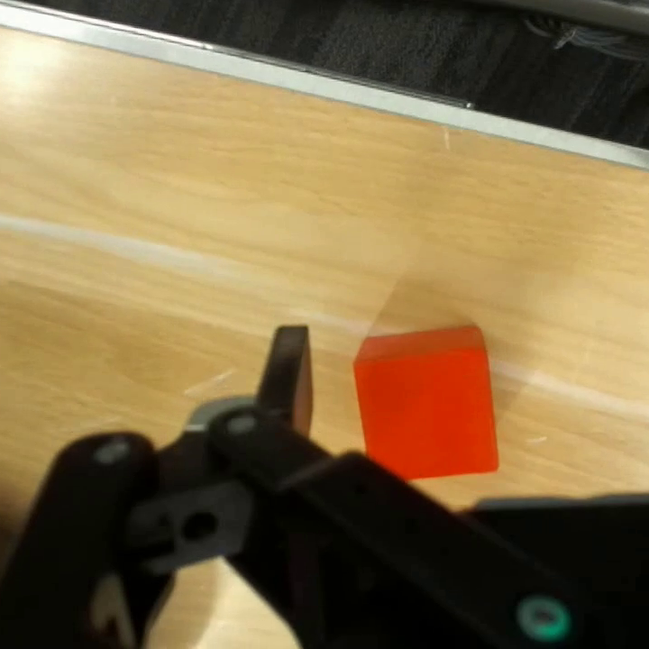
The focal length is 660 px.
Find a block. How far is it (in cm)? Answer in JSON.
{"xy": [426, 405], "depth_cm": 19.5}
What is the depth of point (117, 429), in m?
0.24
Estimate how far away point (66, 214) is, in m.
0.23
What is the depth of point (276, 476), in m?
0.10
